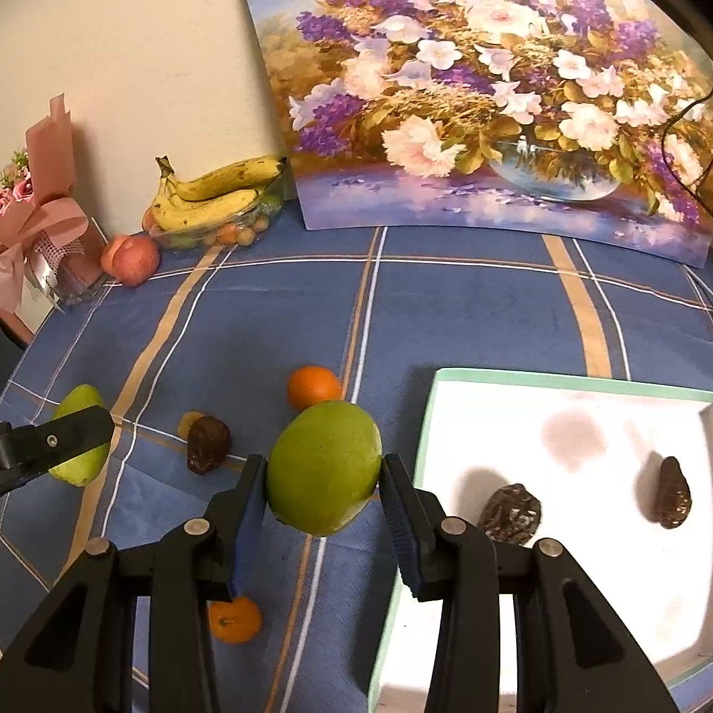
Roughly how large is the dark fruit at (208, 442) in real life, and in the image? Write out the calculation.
Physical span ≈ 4.2 cm
Edge pixels: (208, 415), (209, 471)
Span in the image = √((209 − 208)² + (471 − 415)²) = 56 px
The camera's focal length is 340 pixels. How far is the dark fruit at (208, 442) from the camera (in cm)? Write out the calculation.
Depth = focal length × physical span / span in the image = 340 × 4.2 / 56 = 25.5 cm
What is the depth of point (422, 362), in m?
0.255
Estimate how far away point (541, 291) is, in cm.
25.8
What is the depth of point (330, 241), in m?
0.373
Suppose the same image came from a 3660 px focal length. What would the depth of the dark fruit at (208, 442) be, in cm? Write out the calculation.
Depth = focal length × physical span / span in the image = 3660 × 4.2 / 56 = 274.5 cm
